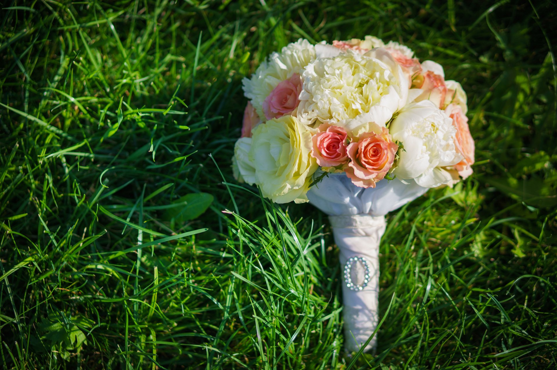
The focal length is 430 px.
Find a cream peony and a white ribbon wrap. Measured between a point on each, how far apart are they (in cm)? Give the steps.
Cream peony: at (351, 88), depth ~ 36.7 cm
White ribbon wrap: at (361, 245), depth ~ 44.5 cm
Offset in the image plane ~ 14.7 cm
Depth offset = 44.5 - 36.7 = 7.8 cm
Total distance = sqrt(offset in the image plane**2 + depth offset**2) = sqrt(14.7**2 + 7.8**2) = 16.6 cm
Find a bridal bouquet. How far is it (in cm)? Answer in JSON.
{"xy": [352, 147], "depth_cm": 35.9}
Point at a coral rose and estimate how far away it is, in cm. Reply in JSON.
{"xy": [462, 140], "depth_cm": 40.9}
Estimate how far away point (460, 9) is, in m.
0.588
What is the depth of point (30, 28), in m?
0.523
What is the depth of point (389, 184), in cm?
41.6
